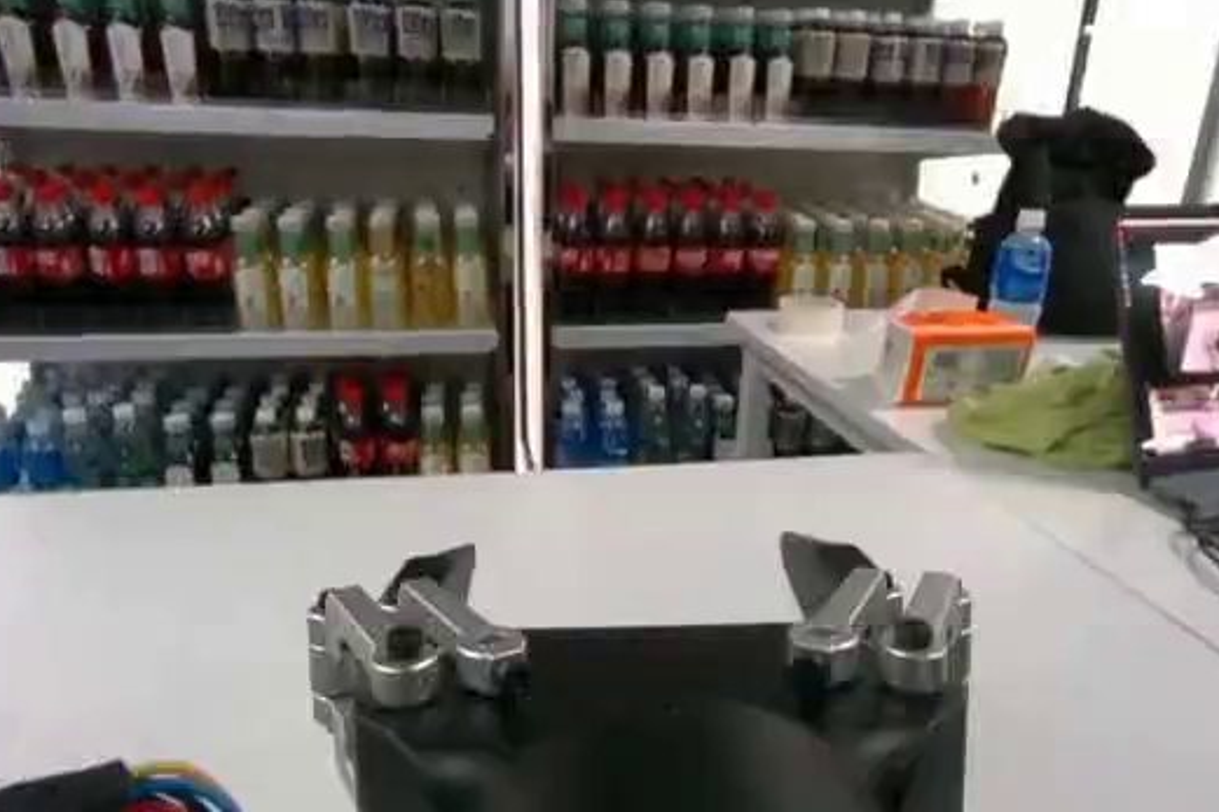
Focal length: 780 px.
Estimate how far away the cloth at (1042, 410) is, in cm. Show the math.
Actual size ≈ 8.9 cm
Edge pixels: (1033, 376), (1056, 464)
Size in the image = √((1056 − 1033)² + (464 − 376)²) = 91 px
Depth = focal length × actual size / size in the image = 780 × 8.9 / 91 = 76.3 cm
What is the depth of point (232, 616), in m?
0.454
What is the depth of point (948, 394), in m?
0.869
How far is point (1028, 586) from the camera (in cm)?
52.0
